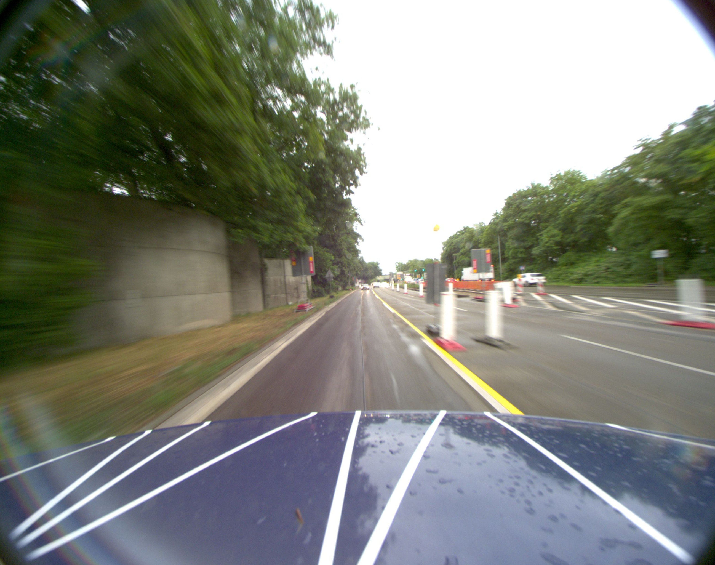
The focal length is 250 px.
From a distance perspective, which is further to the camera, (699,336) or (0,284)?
(699,336)

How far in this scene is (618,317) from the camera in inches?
359

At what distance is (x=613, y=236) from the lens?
2940 cm

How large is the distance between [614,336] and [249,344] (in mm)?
9527

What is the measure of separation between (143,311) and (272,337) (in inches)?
155

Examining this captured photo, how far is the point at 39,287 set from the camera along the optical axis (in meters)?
4.06

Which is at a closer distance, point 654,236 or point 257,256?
point 257,256

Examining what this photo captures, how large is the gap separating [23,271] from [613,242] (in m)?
44.4

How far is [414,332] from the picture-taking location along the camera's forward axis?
820 cm

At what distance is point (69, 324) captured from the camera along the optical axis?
4.55m

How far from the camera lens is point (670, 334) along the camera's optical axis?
21.7ft

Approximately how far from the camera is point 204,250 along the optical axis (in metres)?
8.91

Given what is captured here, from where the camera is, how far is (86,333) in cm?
671

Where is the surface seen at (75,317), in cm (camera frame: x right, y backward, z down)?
(-520, -461, 58)

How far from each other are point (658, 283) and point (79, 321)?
117 ft

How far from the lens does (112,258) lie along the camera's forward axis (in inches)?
277

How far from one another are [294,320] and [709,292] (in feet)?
87.2

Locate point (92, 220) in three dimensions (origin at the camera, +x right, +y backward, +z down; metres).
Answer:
(-7.24, -6.83, -1.76)

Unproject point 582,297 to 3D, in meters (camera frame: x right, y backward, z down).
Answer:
(14.42, -16.21, 0.80)

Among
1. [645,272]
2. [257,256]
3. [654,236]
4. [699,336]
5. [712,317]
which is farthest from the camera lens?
[654,236]

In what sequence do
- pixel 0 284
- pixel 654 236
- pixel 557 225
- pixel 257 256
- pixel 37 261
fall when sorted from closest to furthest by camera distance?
pixel 0 284 < pixel 37 261 < pixel 257 256 < pixel 654 236 < pixel 557 225

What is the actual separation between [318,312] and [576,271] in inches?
1343
